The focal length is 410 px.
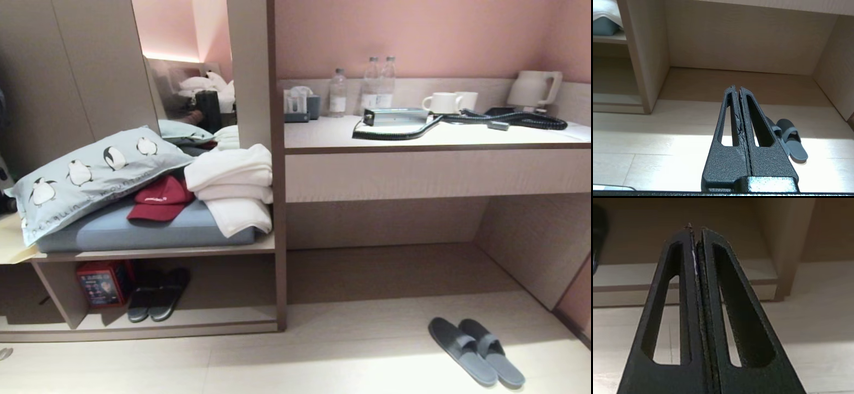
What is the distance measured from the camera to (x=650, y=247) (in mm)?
1035

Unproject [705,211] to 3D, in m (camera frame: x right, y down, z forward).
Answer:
(-0.052, -0.242, 1.163)

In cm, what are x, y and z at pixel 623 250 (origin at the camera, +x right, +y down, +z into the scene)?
(-25.4, -11.6, 101.9)

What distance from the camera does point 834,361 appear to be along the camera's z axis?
944 millimetres

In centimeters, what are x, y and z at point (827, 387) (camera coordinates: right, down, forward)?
(20.6, 18.4, 89.7)

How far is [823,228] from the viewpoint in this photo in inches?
49.82

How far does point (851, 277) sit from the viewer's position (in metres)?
1.133

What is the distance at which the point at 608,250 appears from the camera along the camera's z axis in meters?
1.014

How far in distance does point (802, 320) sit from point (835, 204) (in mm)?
512

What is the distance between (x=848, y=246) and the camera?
3.997 feet

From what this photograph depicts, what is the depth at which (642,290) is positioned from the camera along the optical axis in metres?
0.951

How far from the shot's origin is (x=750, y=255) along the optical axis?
41.02 inches

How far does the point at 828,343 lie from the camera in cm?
97.5

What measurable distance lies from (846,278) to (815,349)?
257 millimetres
